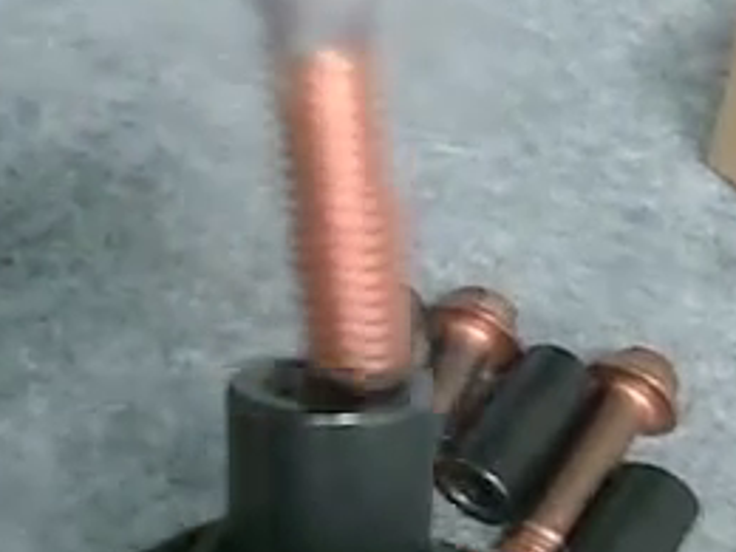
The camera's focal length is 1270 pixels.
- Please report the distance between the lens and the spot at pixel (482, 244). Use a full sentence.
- The z-distance from the camera to the spot at pixel (482, 244) is 11.4 inches.
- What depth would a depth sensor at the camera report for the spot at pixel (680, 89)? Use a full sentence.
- The spot at pixel (680, 89) sits 13.0 inches from the camera.
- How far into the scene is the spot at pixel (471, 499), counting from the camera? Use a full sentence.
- The camera depth at the spot at pixel (471, 499) is 9.4 inches.
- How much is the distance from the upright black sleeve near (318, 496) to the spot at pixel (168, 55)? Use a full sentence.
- The Euclidean distance from the upright black sleeve near (318, 496) to the spot at pixel (168, 55) measures 9.6 inches.
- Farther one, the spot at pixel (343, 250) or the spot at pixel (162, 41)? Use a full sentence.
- Of the spot at pixel (343, 250) and the spot at pixel (162, 41), the more distant from the viewpoint is the spot at pixel (162, 41).
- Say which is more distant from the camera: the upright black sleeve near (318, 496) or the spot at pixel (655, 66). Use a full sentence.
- Out of the upright black sleeve near (318, 496) and the spot at pixel (655, 66), the one further from the camera is the spot at pixel (655, 66).
